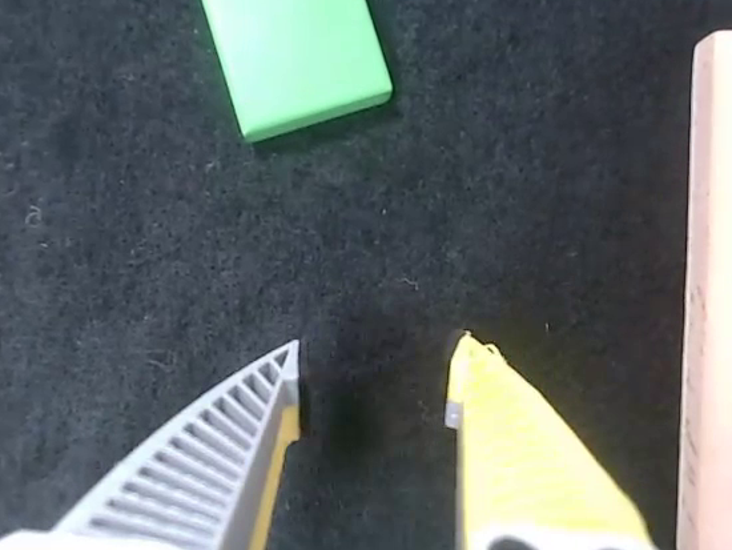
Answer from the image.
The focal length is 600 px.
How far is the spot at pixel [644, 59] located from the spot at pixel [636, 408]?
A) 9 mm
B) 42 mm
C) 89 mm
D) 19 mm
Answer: C)
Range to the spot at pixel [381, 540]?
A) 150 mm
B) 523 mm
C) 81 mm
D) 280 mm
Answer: A)
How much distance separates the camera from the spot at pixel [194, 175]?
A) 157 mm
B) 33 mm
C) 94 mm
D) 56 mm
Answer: A)
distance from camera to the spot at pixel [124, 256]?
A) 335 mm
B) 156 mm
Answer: B)
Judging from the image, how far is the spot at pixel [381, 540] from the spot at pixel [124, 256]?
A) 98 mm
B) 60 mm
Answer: A)
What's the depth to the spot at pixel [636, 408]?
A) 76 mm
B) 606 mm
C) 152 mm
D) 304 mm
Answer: C)
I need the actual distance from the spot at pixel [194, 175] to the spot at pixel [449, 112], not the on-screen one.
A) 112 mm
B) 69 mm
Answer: B)
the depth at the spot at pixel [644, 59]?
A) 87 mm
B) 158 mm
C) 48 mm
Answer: B)
